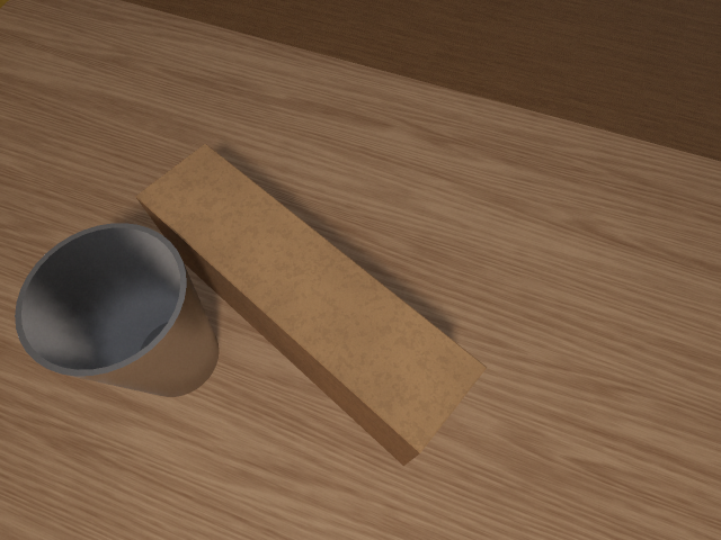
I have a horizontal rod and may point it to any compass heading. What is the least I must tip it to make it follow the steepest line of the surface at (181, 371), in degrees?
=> 84°.
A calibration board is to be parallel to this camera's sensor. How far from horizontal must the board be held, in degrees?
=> 26°.
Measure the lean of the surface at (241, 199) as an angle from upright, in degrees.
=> 90°.
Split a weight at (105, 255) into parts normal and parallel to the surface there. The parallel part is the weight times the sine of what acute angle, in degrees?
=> 83°.
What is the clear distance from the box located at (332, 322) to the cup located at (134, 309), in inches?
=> 0.4 inches.
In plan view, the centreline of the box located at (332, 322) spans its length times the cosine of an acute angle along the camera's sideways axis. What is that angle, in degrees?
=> 42°.
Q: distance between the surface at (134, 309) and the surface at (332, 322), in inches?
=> 5.9 inches.
